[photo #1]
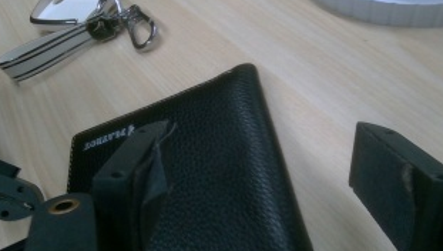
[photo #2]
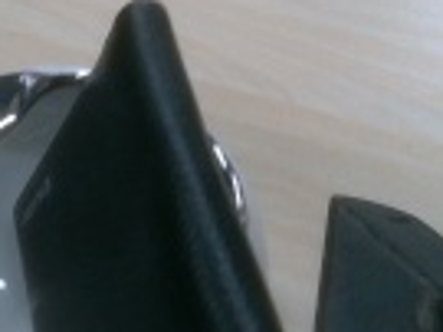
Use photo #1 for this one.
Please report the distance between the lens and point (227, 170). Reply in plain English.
Around 13.8 cm.
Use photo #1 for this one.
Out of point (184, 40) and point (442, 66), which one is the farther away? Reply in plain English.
I think point (184, 40).
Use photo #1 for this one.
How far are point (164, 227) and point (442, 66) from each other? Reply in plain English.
About 14.9 cm apart.
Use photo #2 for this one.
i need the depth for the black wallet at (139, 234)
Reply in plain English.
Roughly 18.4 cm.
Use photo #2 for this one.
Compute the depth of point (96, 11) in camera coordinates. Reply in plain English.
It's roughly 40.9 cm from the lens.
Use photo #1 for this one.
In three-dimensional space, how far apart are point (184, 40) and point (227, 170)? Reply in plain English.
Around 10.0 cm, point to point.
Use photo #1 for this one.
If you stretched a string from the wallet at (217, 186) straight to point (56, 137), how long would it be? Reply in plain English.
Around 12.4 cm, point to point.
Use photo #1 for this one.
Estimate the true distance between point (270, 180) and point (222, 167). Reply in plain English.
I get 2.2 cm.
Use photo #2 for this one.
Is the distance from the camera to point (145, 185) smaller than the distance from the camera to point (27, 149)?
Yes.
